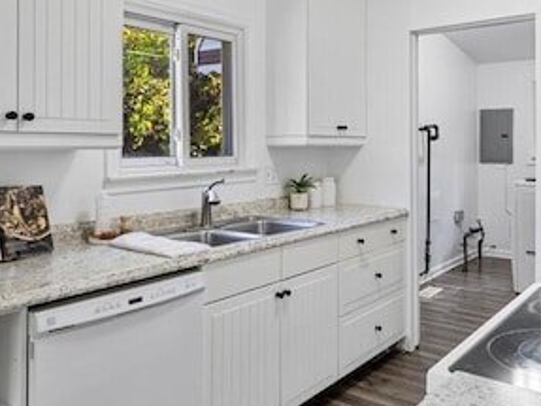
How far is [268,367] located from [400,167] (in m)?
1.52

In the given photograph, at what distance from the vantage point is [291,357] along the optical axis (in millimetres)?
2525

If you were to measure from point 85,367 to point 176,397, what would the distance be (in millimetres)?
397

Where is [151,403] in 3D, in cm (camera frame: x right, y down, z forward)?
(-38, 66, 191)

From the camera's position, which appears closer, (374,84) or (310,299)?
(310,299)

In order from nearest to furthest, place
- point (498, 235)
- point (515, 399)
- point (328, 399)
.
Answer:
1. point (515, 399)
2. point (328, 399)
3. point (498, 235)

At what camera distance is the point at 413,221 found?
3.31 metres

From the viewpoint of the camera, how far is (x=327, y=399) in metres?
2.84

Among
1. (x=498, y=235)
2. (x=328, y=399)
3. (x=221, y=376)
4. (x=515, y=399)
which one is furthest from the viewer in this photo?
(x=498, y=235)

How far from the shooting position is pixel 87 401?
1736 mm

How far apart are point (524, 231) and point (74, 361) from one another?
3867mm

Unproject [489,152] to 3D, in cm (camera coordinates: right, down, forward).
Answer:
(261, -61, 597)

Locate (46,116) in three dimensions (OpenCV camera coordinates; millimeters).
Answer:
(-781, -317, 1937)

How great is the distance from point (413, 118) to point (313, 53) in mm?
780

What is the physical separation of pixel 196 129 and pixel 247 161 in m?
0.36

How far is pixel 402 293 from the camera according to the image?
3.32 m

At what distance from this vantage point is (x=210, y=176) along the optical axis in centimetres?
293

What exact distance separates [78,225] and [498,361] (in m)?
1.89

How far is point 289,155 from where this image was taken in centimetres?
337

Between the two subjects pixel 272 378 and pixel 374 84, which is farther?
pixel 374 84

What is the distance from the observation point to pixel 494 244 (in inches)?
237

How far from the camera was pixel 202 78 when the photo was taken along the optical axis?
2.99 metres

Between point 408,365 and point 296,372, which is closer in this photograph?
point 296,372
